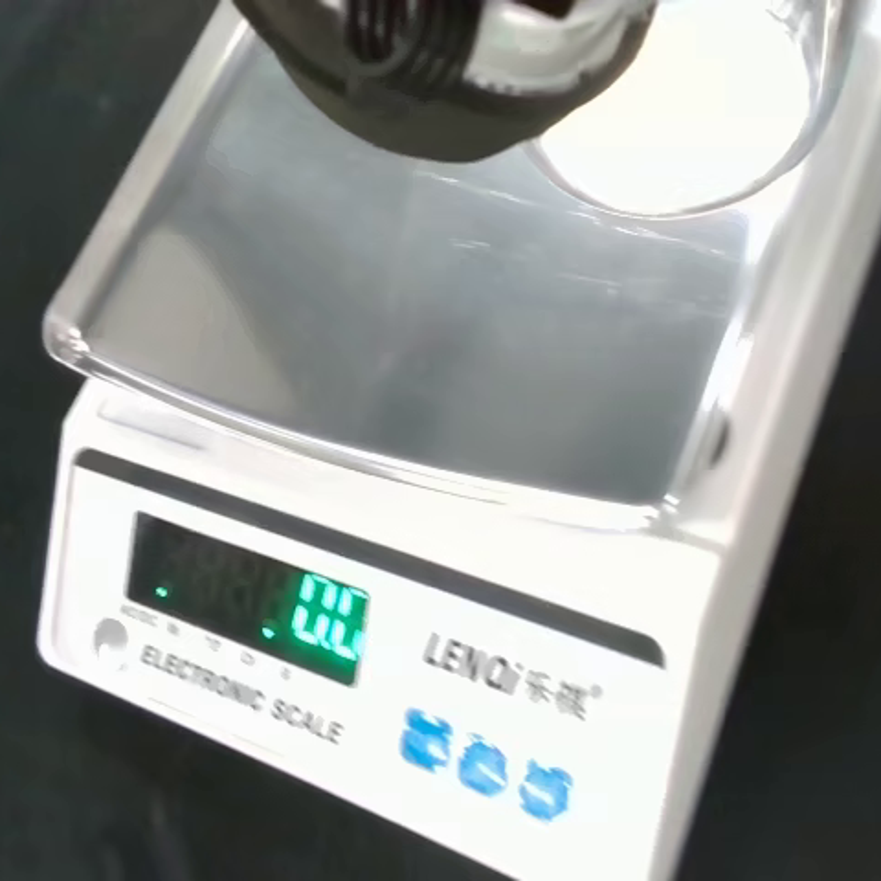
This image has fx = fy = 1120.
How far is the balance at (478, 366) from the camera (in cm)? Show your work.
True span ~ 20.1 cm
Endpoints: (88, 241), (799, 470)
Apparent span = sqrt((799 - 88)**2 + (470 - 241)**2) = 747 px
Depth = focal length * true span / apparent span = 1120 * 20.1 / 747 = 30.1 cm
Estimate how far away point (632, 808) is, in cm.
24.9
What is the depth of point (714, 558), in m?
0.247
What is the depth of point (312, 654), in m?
0.287
